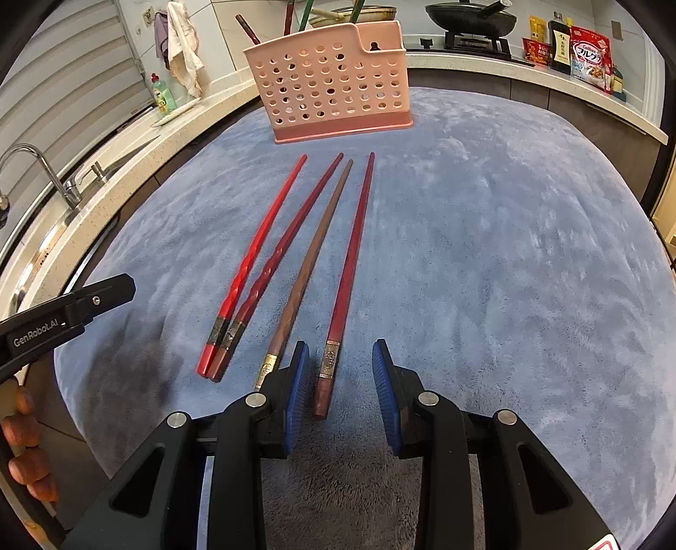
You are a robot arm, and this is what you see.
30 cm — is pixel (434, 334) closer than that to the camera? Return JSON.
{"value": true}
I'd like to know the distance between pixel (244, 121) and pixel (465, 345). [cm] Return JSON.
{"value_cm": 56.2}
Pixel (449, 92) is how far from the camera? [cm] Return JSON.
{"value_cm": 38.6}
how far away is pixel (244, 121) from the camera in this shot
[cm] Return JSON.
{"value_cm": 46.6}
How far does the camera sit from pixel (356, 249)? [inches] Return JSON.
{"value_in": 6.9}
